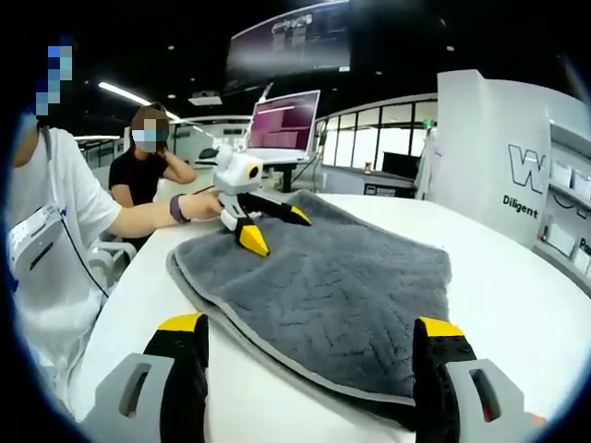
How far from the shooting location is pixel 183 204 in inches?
12.98

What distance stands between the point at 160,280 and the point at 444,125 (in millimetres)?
3100

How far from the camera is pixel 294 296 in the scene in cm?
18.6

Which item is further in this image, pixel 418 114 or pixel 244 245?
pixel 418 114

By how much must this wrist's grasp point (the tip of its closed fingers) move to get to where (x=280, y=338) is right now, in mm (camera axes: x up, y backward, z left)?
(-31, -11, 33)

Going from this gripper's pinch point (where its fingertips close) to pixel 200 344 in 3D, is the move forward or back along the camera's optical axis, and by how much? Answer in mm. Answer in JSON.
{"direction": "back", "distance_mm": 53}

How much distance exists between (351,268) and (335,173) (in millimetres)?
2653

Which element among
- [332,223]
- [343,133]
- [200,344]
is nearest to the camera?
[200,344]

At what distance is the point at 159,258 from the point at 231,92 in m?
0.812

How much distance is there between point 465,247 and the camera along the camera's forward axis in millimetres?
379

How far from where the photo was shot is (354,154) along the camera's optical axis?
4964 millimetres

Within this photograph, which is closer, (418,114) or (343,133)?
(418,114)

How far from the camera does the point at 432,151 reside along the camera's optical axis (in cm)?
207.6

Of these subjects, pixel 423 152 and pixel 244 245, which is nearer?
pixel 244 245

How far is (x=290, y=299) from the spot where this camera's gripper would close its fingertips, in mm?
63

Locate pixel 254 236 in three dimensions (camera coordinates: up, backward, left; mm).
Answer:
(-8, -257, 71)

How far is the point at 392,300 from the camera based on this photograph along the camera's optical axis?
0.192 m

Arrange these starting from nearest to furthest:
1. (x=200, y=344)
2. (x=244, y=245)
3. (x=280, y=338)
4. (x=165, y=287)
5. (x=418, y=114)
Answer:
(x=200, y=344) < (x=280, y=338) < (x=165, y=287) < (x=244, y=245) < (x=418, y=114)

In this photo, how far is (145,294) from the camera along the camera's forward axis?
0.529 feet

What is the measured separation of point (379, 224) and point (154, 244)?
49.3 cm

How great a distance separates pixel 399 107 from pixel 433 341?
4760mm

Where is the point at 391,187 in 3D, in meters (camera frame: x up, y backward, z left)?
(0.577, -2.401, -1.112)

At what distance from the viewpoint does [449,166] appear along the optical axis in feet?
6.581

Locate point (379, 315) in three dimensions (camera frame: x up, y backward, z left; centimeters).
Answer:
(-7.7, -15.9, -6.5)

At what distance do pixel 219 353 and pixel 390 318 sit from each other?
15.1 centimetres

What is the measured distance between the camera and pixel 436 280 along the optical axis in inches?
8.86

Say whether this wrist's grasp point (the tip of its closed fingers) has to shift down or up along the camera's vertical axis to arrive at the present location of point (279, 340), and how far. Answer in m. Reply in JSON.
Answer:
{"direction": "down", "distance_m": 0.031}
